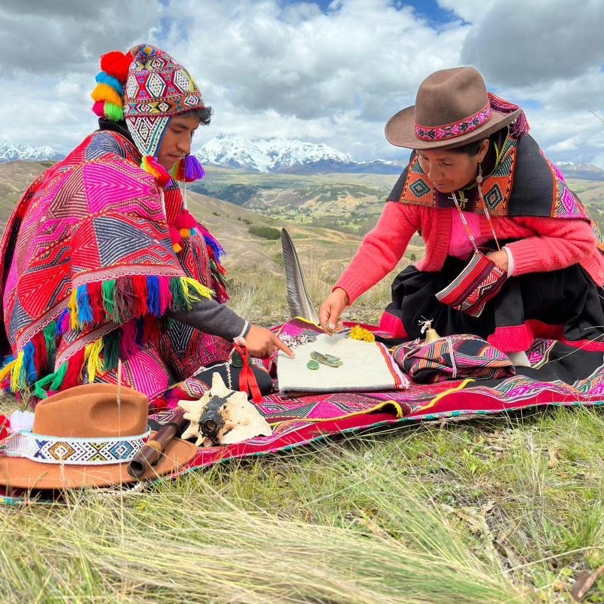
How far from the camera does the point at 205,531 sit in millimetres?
1573

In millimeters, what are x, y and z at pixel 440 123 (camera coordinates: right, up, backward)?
(680, 875, -2617)

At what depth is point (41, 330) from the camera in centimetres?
270

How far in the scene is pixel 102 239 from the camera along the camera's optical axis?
8.16ft

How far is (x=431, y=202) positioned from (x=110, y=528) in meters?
2.43

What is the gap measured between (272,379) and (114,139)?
151 centimetres

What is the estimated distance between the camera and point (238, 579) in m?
1.32

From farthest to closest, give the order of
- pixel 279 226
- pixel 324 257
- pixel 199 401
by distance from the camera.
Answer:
1. pixel 279 226
2. pixel 324 257
3. pixel 199 401

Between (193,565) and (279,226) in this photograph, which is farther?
(279,226)

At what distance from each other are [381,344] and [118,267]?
5.13 ft

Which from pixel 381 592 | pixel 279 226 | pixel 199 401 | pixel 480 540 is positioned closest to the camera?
pixel 381 592

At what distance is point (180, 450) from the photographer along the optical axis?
2.06m

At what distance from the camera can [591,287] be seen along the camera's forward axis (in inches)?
121

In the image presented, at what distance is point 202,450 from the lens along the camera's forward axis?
2066 mm

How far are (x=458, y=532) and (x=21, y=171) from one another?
21478 millimetres

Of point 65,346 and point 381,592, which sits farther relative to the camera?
point 65,346

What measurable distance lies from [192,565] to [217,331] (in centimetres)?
142

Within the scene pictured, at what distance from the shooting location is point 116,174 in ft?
8.54

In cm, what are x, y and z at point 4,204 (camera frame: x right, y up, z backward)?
(-811, 265, -1455)

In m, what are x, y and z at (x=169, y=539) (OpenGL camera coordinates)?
(-0.40, -0.71, -1.60)

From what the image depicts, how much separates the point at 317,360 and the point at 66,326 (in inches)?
50.9

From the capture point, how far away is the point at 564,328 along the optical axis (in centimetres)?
315

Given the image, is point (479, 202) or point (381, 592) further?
point (479, 202)
